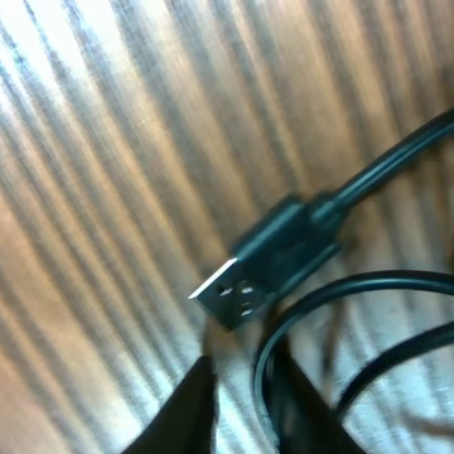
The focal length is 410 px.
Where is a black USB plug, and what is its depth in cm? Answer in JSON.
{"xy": [286, 246], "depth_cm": 8.4}
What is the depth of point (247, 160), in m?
0.08
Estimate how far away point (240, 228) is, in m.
0.09
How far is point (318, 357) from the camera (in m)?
0.09
